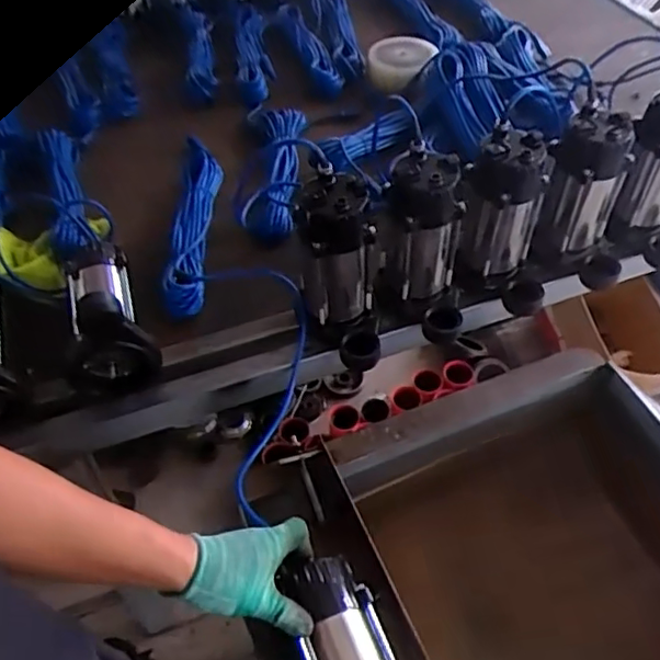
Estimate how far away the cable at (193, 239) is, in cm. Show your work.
Endpoints: (201, 142), (174, 319)
True size ≈ 28.9 cm
Apparent size = sqrt((201 - 174)^2 + (319 - 142)^2) = 179 px
Focal length ≈ 650 px
Depth = focal length * true size / apparent size = 650 * 28.9 / 179 = 104.9 cm
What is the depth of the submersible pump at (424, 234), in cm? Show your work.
Endpoints: (428, 150), (423, 325)
True size ≈ 24.2 cm
Apparent size = sqrt((428 - 423)^2 + (325 - 150)^2) = 175 px
Depth = focal length * true size / apparent size = 650 * 24.2 / 175 = 89.9 cm
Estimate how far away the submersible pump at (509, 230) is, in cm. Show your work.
Endpoints: (531, 130), (517, 310)
True size ≈ 25.8 cm
Apparent size = sqrt((531 - 517)^2 + (310 - 130)^2) = 181 px
Depth = focal length * true size / apparent size = 650 * 25.8 / 181 = 92.7 cm
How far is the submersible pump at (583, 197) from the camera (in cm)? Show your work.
Endpoints: (592, 105), (550, 268)
True size ≈ 25.3 cm
Apparent size = sqrt((592 - 550)^2 + (268 - 105)^2) = 168 px
Depth = focal length * true size / apparent size = 650 * 25.3 / 168 = 97.9 cm
